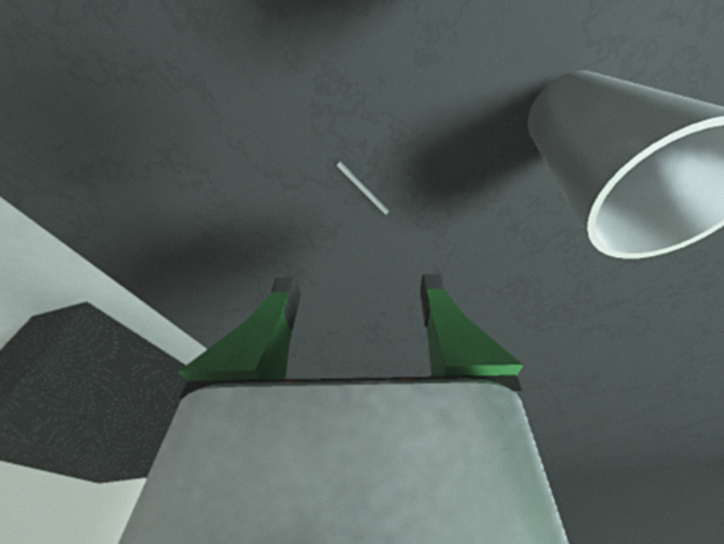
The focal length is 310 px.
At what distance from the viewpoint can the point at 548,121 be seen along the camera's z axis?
0.532 feet

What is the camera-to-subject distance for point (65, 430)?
1.645 metres

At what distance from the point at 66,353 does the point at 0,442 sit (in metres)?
0.395

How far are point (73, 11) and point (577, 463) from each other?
1119mm

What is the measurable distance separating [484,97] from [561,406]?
0.547 metres

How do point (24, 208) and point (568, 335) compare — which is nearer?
point (24, 208)

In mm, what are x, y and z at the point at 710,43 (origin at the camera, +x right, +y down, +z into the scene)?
(194, -128, 156)

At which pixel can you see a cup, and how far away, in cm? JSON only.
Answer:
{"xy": [666, 183], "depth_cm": 14.5}

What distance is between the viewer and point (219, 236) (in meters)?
0.269

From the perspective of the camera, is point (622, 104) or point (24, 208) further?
point (24, 208)

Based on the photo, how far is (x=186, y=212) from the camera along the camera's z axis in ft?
0.828

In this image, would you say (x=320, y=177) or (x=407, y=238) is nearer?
(x=320, y=177)

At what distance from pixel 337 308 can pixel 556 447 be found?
0.677 meters

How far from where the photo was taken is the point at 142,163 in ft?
0.732

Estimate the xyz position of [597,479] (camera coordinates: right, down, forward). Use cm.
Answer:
(67.6, 58.4, 87.8)

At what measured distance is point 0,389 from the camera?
153.9 centimetres

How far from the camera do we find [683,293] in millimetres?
308

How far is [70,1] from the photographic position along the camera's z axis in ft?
0.525
